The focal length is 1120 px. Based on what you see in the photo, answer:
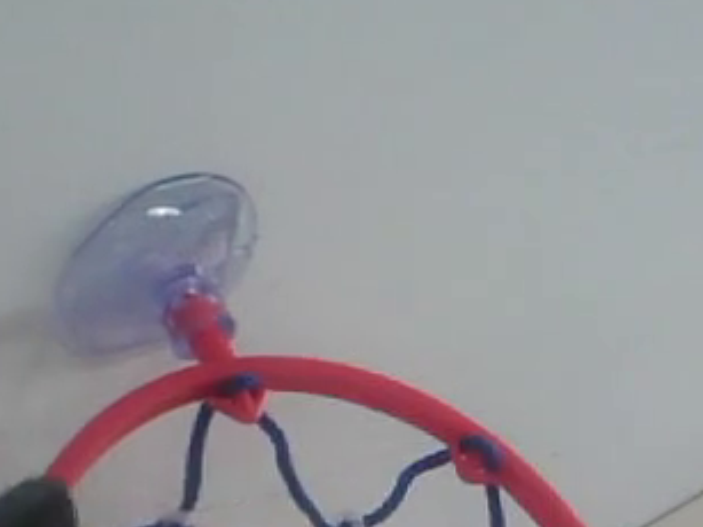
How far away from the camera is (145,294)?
195 mm

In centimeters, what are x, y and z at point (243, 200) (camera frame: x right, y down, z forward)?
(-1.9, -1.1, 19.9)

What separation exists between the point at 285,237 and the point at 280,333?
0.091ft

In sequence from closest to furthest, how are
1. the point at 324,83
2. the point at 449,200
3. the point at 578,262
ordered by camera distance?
the point at 324,83
the point at 449,200
the point at 578,262

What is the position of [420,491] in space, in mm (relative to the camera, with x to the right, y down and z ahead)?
(21, 68, 334)

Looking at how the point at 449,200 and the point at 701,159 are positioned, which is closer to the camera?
the point at 449,200

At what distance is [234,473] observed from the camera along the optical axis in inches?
10.24

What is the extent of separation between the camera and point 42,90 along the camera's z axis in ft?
0.522

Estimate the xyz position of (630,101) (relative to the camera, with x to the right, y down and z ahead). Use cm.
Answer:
(6.5, -3.8, 26.2)

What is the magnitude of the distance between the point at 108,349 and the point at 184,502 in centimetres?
6.3

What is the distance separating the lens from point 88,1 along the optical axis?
0.154m

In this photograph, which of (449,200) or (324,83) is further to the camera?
(449,200)

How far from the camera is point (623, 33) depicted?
24.1 centimetres

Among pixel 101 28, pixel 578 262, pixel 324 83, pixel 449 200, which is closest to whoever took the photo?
pixel 101 28

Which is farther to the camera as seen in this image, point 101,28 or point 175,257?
point 175,257

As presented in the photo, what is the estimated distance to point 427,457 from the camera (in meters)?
0.319

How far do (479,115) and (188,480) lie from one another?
100mm

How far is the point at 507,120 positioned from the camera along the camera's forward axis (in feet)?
0.769

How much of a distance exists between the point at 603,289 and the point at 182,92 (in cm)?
18.1

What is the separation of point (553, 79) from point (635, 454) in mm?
255

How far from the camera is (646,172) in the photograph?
29.1 cm

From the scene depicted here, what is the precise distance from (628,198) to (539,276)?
0.032 meters

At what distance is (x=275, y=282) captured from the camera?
8.65 inches
